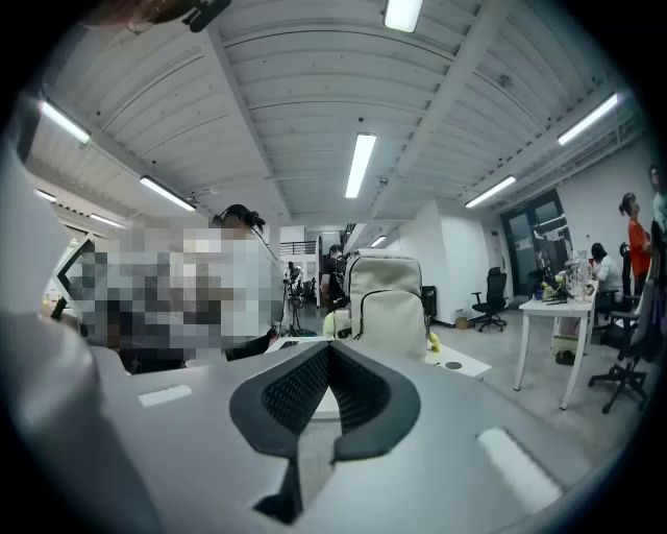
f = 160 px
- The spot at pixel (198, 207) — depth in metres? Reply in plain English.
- It's roughly 2.70 m from the lens.
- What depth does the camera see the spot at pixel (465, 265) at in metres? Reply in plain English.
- Its depth is about 2.82 m.
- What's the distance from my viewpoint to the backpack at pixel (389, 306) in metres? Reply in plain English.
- About 0.51 m.
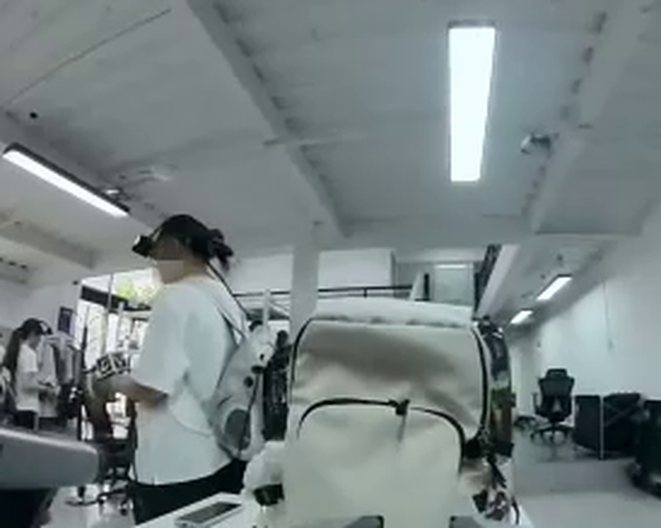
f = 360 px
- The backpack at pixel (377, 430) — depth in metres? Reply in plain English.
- It's roughly 0.45 m from the lens.
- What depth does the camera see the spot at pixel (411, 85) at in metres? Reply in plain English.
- Its depth is about 2.24 m.
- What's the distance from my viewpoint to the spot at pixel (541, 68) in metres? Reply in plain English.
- About 1.89 m.
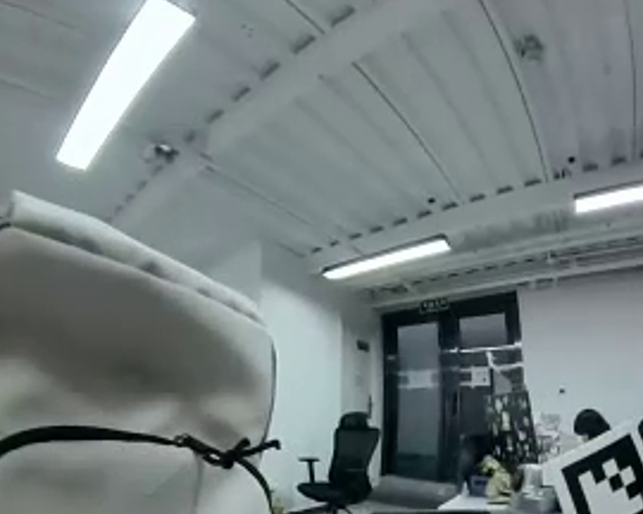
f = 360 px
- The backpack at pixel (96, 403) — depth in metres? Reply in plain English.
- It's roughly 0.19 m from the lens.
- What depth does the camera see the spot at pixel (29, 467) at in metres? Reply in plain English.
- Its depth is about 0.12 m.
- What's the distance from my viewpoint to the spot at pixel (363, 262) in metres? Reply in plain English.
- About 3.48 m.
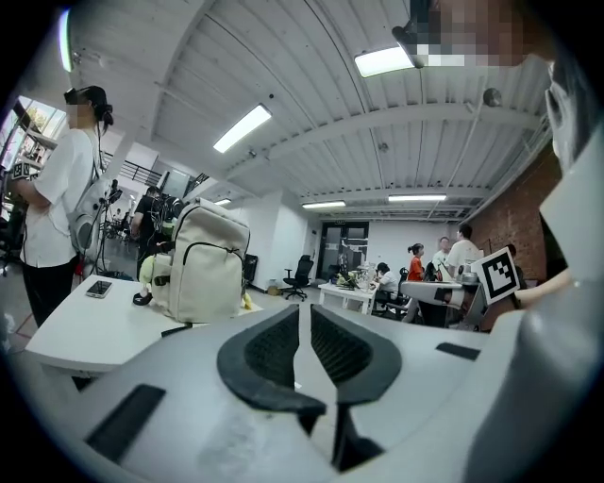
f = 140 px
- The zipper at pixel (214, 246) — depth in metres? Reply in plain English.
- It's roughly 0.48 m from the lens.
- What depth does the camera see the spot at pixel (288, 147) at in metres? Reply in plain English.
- Its depth is about 2.12 m.
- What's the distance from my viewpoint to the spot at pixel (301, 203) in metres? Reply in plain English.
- About 4.43 m.
